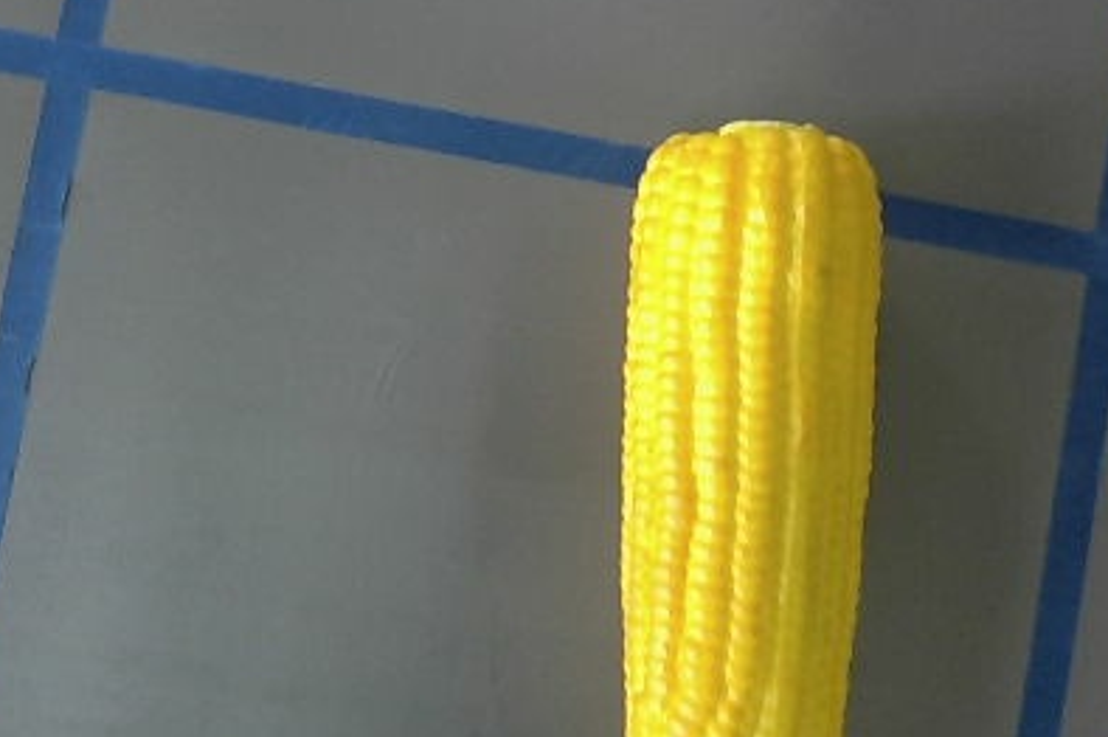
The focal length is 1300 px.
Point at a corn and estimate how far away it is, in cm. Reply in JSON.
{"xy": [757, 212], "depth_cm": 24.9}
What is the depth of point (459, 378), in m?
0.292
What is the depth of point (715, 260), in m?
0.250
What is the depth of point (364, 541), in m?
0.290
